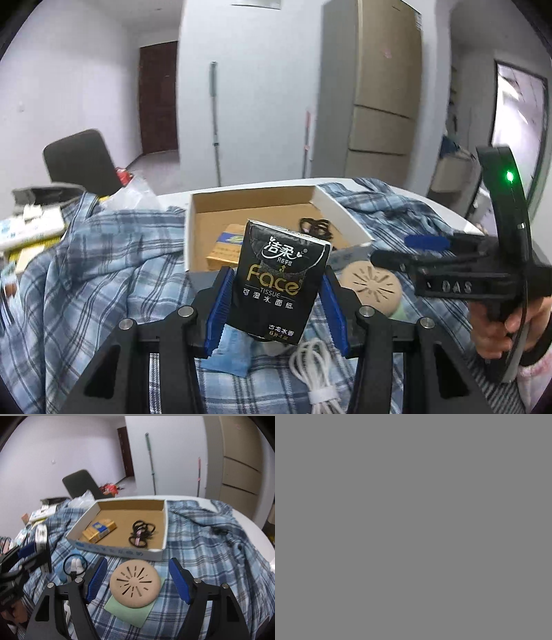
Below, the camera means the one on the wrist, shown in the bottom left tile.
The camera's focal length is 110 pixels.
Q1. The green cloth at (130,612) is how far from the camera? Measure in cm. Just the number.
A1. 12.8

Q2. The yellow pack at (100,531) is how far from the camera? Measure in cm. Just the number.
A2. 25.4

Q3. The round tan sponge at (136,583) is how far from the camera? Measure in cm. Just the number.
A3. 14.5

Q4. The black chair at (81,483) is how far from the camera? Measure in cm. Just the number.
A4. 83.1

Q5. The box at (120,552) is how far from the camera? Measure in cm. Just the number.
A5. 20.0

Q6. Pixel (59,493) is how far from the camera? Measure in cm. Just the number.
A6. 137.6

